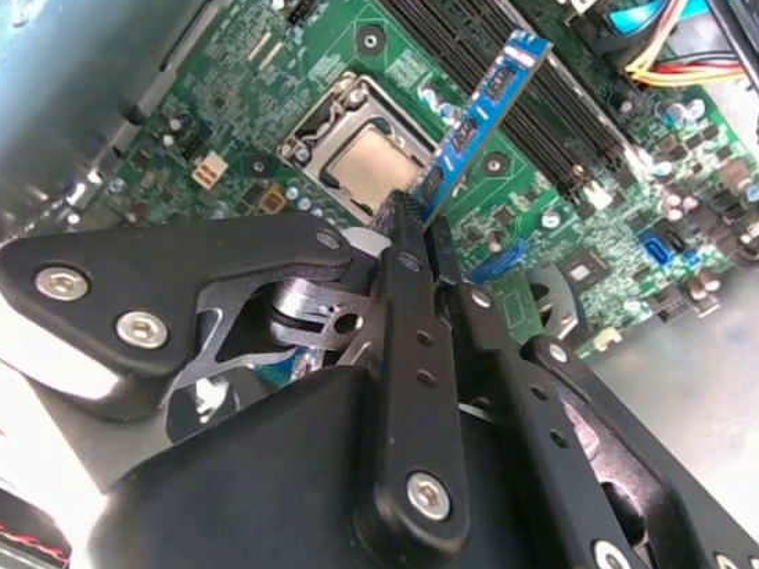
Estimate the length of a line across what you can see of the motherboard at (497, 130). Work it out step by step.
Actual span ≈ 24.6 cm
Edge pixels: (191, 49), (756, 199)
Apparent span = sqrt((756 - 191)^2 + (199 - 49)^2) = 585 px
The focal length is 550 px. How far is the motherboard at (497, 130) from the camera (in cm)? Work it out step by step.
Distance from the camera = focal length * actual span / apparent span = 550 * 24.6 / 585 = 23.1 cm
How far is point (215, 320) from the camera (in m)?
0.098
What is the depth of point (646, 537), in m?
0.093
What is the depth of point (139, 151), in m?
0.249
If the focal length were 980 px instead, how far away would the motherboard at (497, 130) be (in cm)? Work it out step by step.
Distance from the camera = focal length * actual span / apparent span = 980 * 24.6 / 585 = 41.2 cm
